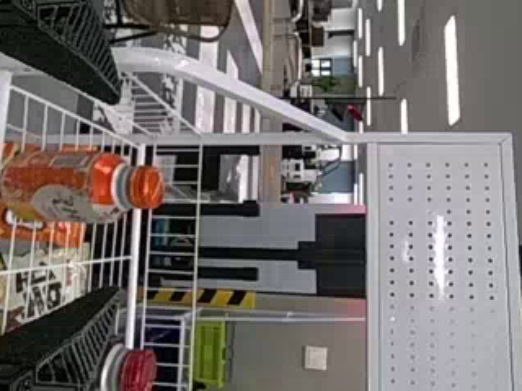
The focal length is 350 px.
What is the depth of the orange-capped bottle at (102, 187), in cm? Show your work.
True size ≈ 13.6 cm
Endpoints: (0, 187), (163, 187)
Apparent size = 163 − 0 = 163 px
Distance = focal length × true size ÷ apparent size = 350 × 13.6 ÷ 163 = 29.2 cm
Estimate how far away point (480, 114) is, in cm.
335.1
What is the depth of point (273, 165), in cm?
758.8
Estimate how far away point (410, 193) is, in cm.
48.2
